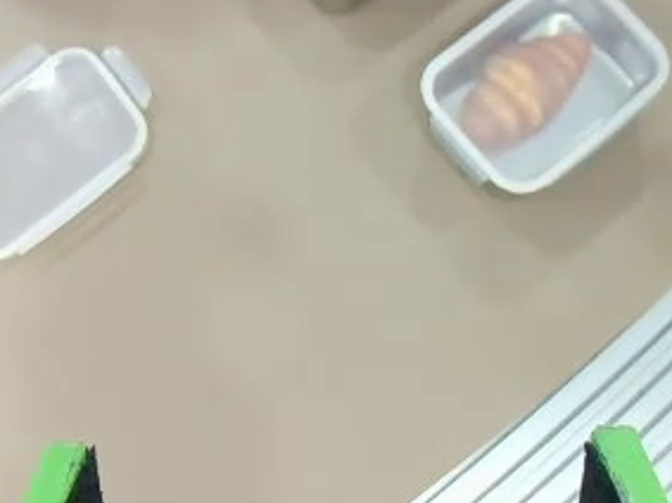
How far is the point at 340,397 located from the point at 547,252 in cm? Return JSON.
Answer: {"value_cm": 20.6}
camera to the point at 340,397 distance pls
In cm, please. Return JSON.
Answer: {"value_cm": 67.7}
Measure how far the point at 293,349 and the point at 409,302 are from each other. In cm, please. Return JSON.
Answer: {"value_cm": 10.1}
